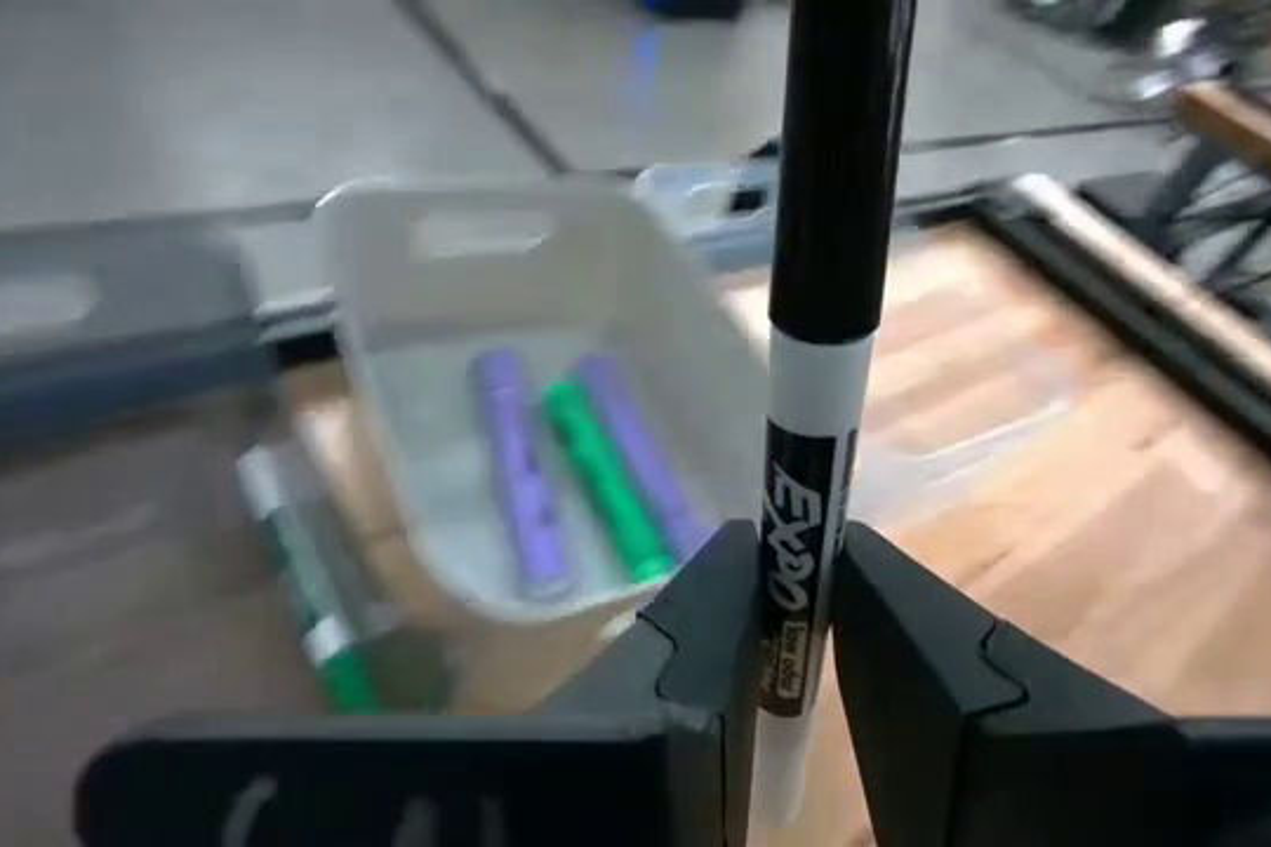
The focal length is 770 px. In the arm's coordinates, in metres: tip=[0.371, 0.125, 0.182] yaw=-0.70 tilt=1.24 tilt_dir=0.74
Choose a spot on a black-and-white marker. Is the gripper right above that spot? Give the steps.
Black-and-white marker: pixel (817, 330)
Going straight down, the gripper lands: below the image
Gap right in the image ≈ -0.017 m
Gap up in the image ≈ -0.006 m (as if seen from straight overhead; perspective puts the point's pixel above the landing spot)
Image right, in the arm's axes = (cos(yaw), sin(yaw)) = (cos(-0.70), sin(-0.70)) = (0.765, -0.644)
Image up, in the arm's axes = (-sin(yaw), cos(yaw)) = (0.644, 0.765)
Move = gap right × image right + gap up × image up = -0.017 × (0.765, -0.644) + (-0.006) × (0.644, 0.765) = (-0.017, 0.006) m
Goal = tip + move = (0.371, 0.125) + (-0.017, 0.006) = (0.354, 0.131) m
Distance to move = √((-0.017)² + 0.006²) = 0.018 m
Lined up (within 0.02 m)? 0.018 < 0.02, so yes
